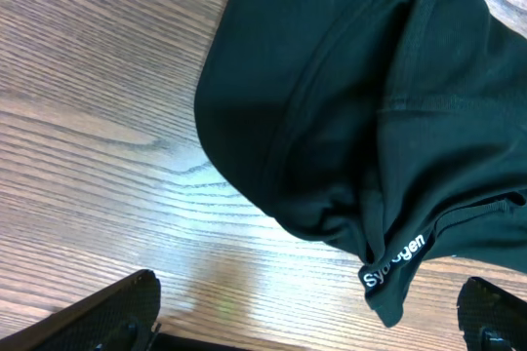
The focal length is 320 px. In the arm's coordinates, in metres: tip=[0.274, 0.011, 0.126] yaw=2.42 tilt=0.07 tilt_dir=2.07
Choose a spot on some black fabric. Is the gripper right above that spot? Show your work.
Black fabric: pixel (398, 127)
Spot straight below the gripper: (297, 138)
Offset right in the image ~ 0.058 m
Offset up in the image ~ 0.015 m
Image right, in the arm's axes = (cos(yaw), sin(yaw)) = (cos(2.42), sin(2.42)) = (-0.751, 0.661)
Image up, in the arm's axes = (-sin(yaw), cos(yaw)) = (-0.661, -0.751)
Move = offset right * image right + offset up * image up = 0.058 * (-0.751, 0.661) + 0.015 * (-0.661, -0.751) = (-0.053, 0.027) m
Target = tip + move = (0.274, 0.011) + (-0.053, 0.027) = (0.221, 0.038) m
Length of the move = sqrt((-0.053)**2 + 0.027**2) = 0.059 m
Lined up (within 0.02 m)? 0.059 >= 0.02, so no
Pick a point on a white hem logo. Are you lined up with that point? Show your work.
White hem logo: pixel (374, 278)
Spot straight below the gripper: (297, 138)
Offset right in the image ~ 0.049 m
Offset up in the image ~ -0.085 m
Image right, in the arm's axes = (cos(yaw), sin(yaw)) = (cos(2.42), sin(2.42)) = (-0.751, 0.661)
Image up, in the arm's axes = (-sin(yaw), cos(yaw)) = (-0.661, -0.751)
Move = offset right * image right + offset up * image up = 0.049 * (-0.751, 0.661) + (-0.085) * (-0.661, -0.751) = (0.019, 0.096) m
Target = tip + move = (0.274, 0.011) + (0.019, 0.096) = (0.293, 0.107) m
Length of the move = sqrt(0.019**2 + 0.096**2) = 0.098 m
Lined up (within 0.02 m)? 0.098 >= 0.02, so no
